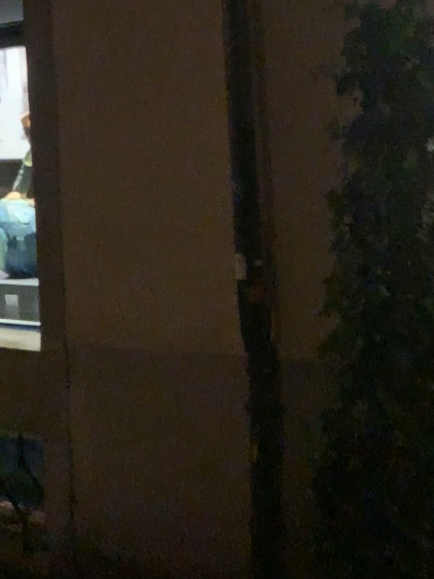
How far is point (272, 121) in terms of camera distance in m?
2.82

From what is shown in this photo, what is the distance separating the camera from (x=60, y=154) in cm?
325

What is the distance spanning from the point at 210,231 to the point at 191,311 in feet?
1.07

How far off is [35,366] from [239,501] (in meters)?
1.07

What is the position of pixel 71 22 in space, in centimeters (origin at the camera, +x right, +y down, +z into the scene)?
(-58, -107, 314)

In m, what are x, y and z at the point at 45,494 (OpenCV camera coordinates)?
(-0.75, 0.89, 3.54)

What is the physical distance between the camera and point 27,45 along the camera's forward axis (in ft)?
10.7

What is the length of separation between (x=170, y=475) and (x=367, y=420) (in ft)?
4.04

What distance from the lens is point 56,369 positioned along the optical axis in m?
3.40

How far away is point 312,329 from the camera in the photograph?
2850 mm

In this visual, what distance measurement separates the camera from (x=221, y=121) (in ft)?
9.49

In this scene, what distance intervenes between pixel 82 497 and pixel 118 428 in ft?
1.27

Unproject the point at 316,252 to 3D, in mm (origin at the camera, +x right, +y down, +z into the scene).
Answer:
(354, -130, 2790)

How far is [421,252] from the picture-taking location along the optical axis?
7.11 ft

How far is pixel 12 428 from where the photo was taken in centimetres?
365

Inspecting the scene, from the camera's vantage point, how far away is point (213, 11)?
9.35 feet

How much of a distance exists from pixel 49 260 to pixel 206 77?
1036 mm

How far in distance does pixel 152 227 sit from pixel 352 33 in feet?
3.91
